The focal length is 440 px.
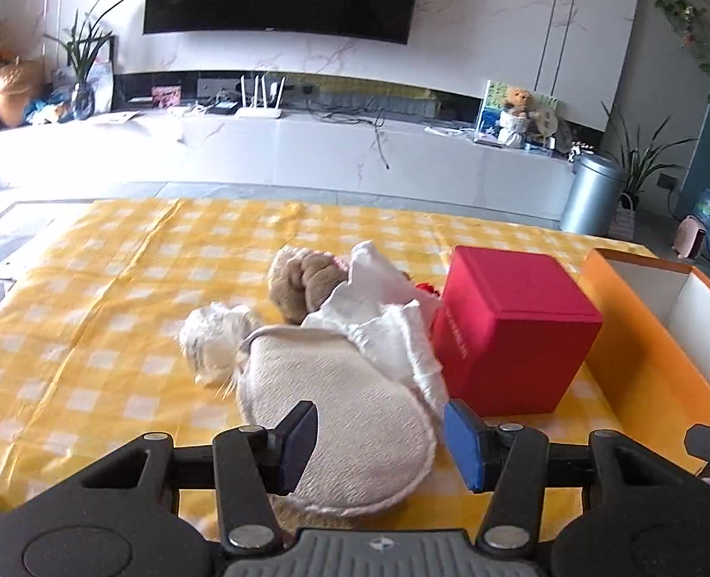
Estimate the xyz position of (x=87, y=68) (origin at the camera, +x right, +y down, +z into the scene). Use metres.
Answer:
(-1.277, -1.048, 1.583)

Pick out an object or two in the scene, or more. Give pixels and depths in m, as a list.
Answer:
- metal bin (592, 192): 1.736 m
- orange box (647, 349): 0.358 m
- red box (513, 326): 0.322 m
- white crumpled cloth (391, 326): 0.326 m
- brown plush toy (303, 279): 0.367 m
- yellow checked cloth (88, 296): 0.457 m

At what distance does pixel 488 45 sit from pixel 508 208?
81.3 centimetres

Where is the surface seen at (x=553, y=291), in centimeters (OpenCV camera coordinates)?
(17.6, 0.2, 36.0)

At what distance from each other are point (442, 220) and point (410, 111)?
4.751ft

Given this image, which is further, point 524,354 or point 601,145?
point 601,145

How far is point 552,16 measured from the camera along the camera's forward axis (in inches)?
65.36

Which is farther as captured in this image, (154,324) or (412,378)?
(154,324)

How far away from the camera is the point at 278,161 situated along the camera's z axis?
5.961 feet

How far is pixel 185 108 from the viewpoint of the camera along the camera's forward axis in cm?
177.4

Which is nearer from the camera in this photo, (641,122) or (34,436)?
(34,436)

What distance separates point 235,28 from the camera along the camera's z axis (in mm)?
1610

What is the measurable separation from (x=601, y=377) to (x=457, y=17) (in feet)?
6.110

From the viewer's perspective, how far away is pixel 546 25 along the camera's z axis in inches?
66.67

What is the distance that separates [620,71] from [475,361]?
2.308 metres

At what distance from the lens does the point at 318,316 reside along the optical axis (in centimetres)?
34.9

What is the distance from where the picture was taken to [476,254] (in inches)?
15.60

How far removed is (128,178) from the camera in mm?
1783
